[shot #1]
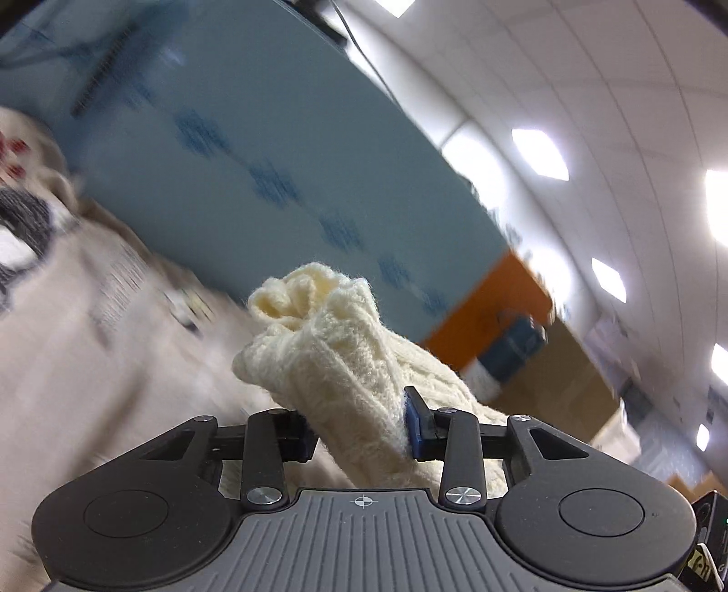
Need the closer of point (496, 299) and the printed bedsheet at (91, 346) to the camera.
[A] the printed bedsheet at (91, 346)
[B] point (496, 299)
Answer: A
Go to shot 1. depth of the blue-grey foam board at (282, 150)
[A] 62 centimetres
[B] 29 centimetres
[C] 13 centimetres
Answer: B
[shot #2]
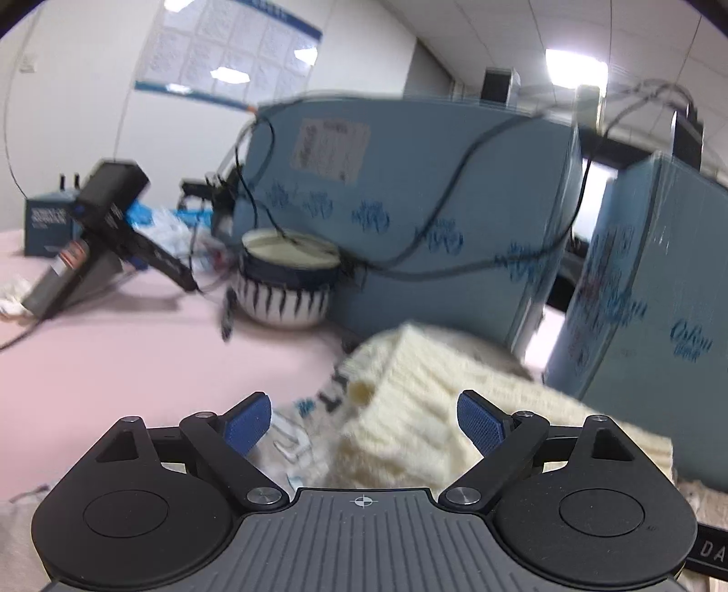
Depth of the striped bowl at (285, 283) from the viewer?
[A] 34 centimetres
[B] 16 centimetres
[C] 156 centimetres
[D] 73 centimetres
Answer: A
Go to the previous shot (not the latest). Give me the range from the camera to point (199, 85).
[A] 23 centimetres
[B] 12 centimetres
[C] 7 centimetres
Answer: A
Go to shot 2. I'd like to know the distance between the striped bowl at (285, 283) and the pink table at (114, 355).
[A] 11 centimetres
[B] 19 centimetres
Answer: B
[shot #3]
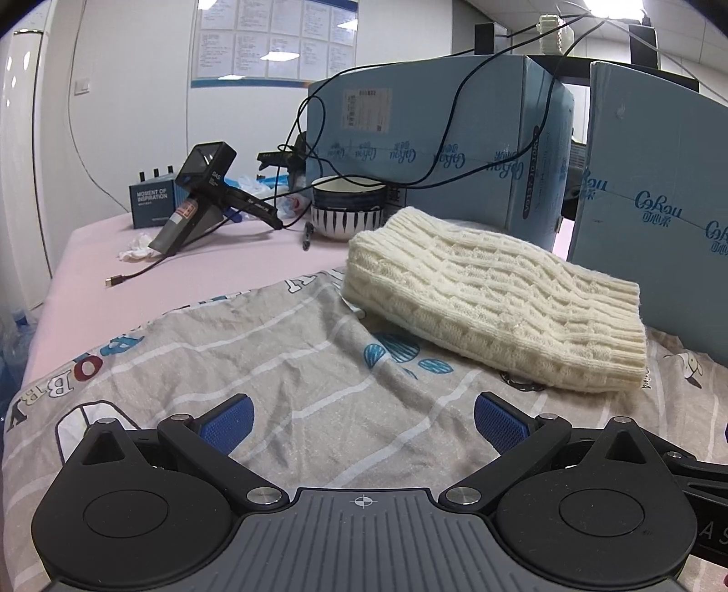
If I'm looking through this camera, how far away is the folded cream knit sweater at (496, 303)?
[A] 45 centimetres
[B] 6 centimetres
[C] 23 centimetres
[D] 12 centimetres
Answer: C
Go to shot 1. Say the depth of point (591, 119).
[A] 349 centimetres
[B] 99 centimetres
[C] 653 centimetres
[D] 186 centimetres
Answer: D
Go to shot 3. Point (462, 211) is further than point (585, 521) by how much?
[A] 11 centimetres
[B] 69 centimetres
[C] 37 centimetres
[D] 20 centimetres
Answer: C
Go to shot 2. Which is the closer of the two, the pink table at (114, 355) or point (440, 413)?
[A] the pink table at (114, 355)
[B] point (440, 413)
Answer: B
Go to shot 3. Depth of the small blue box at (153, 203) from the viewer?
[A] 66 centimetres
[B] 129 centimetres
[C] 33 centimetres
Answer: A
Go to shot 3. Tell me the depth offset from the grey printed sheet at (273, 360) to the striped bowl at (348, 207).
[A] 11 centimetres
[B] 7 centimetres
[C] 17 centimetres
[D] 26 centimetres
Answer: D
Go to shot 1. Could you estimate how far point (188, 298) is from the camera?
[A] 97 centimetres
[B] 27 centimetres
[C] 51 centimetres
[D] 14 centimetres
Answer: B
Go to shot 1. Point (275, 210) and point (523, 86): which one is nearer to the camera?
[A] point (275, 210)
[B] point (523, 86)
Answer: A
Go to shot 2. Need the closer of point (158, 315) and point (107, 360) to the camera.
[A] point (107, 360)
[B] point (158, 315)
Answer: A
